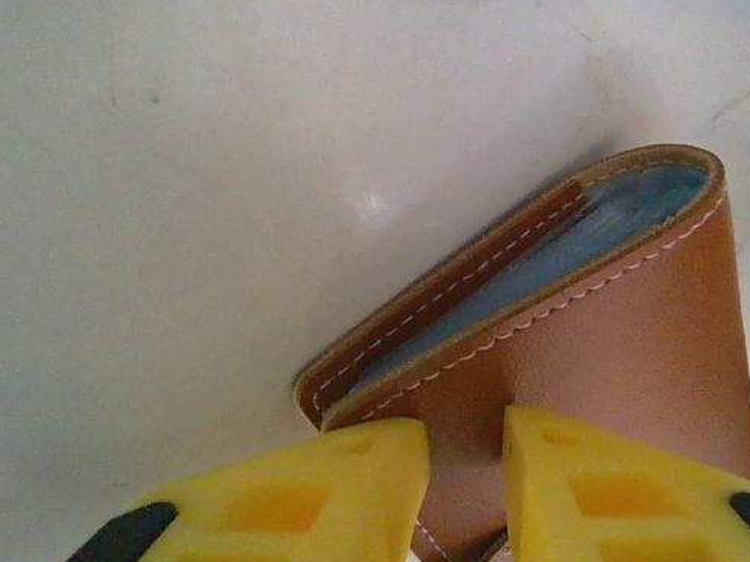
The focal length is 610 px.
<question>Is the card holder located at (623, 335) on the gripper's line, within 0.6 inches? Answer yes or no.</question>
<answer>No</answer>
